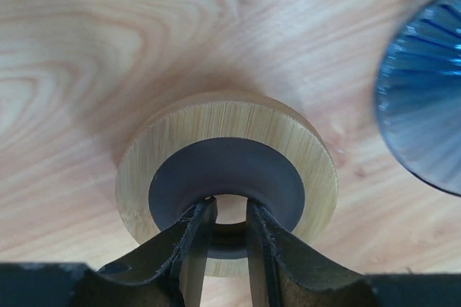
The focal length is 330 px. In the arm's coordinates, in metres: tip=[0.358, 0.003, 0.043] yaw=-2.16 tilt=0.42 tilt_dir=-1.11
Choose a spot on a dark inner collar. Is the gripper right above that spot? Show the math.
Dark inner collar: at (227, 166)
Spot straight below the gripper: (224, 203)
Offset right in the image ≈ 0.000 m
Offset up in the image ≈ 0.023 m
Image right, in the arm's axes = (cos(yaw), sin(yaw)) = (cos(-2.16), sin(-2.16)) = (-0.556, -0.831)
Image up, in the arm's axes = (-sin(yaw), cos(yaw)) = (0.831, -0.556)
Move = offset right × image right + offset up × image up = 0.000 × (-0.556, -0.831) + 0.023 × (0.831, -0.556) = (0.019, -0.013) m
Target = tip + move = (0.358, 0.003) + (0.019, -0.013) = (0.377, -0.010) m
Distance to move = √(0.019² + (-0.013)²) = 0.023 m
Lined up (within 0.02 m)? 0.023 ≥ 0.02, so no
